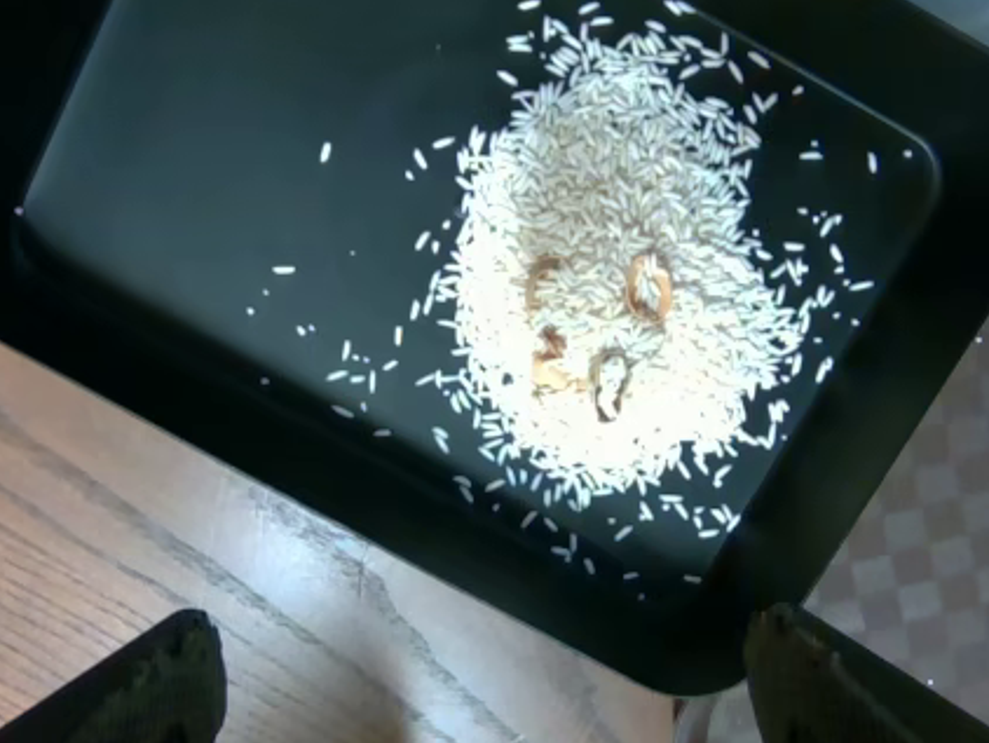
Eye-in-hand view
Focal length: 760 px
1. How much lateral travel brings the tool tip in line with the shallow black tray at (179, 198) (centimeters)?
Left by 9.3 centimeters.
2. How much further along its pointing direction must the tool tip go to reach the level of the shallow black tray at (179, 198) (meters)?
Around 0.167 meters.
